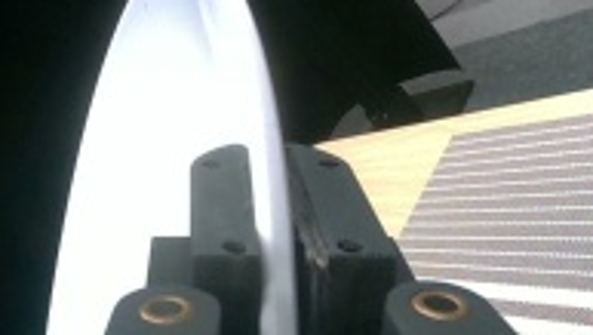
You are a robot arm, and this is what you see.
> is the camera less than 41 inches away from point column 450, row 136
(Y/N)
Y
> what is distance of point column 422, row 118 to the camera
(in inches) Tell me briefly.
Approximately 73 inches.
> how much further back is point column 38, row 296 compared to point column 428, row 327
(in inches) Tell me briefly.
The gap is 49 inches.
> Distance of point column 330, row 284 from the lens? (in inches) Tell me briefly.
I'd estimate 3 inches.
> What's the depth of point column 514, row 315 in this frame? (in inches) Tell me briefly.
Roughly 17 inches from the viewpoint.
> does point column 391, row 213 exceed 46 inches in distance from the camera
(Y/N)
N
